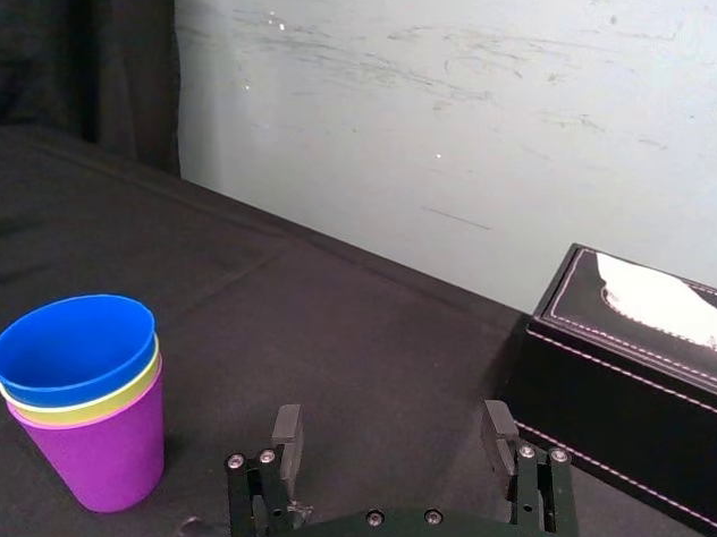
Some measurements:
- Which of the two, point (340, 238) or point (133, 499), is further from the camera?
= point (340, 238)
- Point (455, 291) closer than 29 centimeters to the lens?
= Nope
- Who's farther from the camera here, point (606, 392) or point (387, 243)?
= point (387, 243)
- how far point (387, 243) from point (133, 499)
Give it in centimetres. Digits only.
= 62
